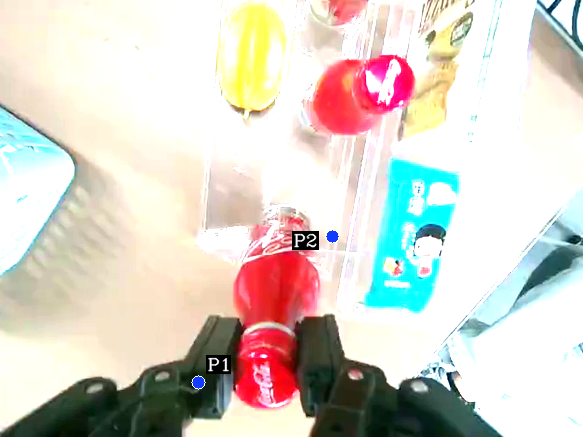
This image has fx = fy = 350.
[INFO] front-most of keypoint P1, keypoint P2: keypoint P1
